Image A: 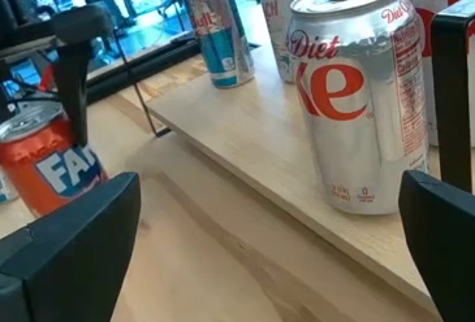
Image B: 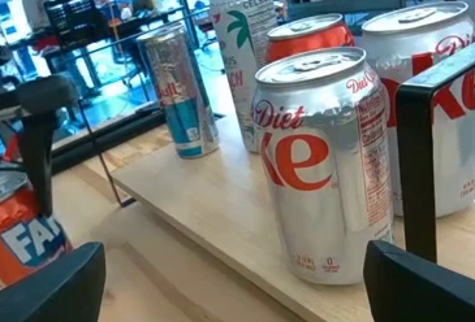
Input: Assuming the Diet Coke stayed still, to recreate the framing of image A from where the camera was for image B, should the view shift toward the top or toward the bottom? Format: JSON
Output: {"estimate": "toward the bottom"}
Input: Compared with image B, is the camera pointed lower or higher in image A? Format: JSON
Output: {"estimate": "lower"}
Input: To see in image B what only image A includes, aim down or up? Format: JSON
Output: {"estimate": "down"}
